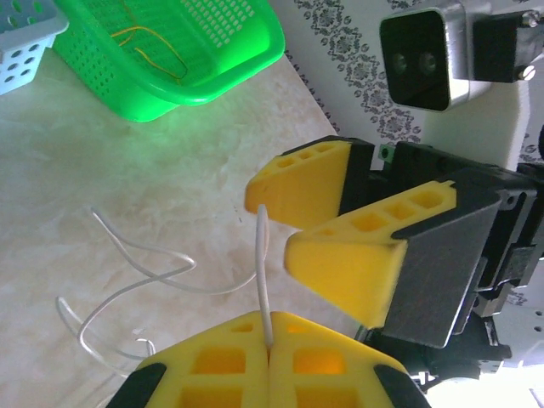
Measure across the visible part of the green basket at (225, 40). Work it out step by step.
Physical size ≈ 21.4 cm
Edge pixels: (65, 60), (275, 60)
Size in pixels = 275 − 65 = 210 px
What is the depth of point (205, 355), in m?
0.071
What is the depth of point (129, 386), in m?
0.057
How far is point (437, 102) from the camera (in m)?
0.142
